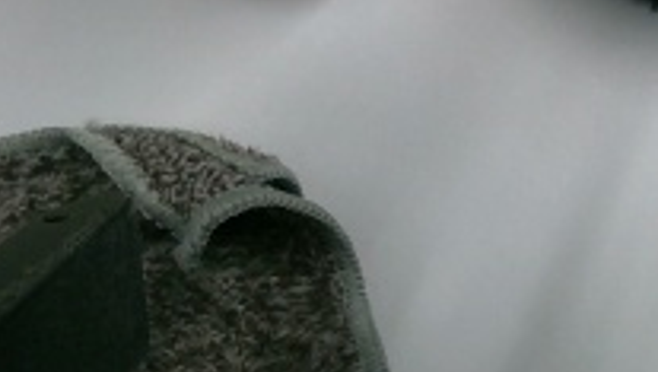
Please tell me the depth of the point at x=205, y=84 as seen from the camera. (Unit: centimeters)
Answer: 19.9 centimeters
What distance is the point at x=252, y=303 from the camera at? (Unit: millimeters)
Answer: 145 millimeters
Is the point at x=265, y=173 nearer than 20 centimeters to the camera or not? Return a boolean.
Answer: true
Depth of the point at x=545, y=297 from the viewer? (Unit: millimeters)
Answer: 167 millimeters
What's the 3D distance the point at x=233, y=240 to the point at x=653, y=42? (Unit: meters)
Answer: 0.135 meters
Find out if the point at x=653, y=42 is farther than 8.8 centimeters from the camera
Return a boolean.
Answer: true
